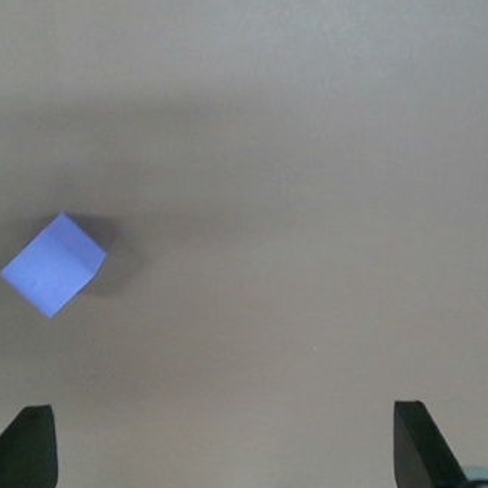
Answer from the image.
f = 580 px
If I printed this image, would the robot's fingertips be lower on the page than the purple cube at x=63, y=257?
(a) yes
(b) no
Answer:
(a)
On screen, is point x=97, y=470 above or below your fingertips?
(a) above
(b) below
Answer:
(b)
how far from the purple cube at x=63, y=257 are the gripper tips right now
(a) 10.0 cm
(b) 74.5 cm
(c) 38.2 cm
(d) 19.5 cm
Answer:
(c)
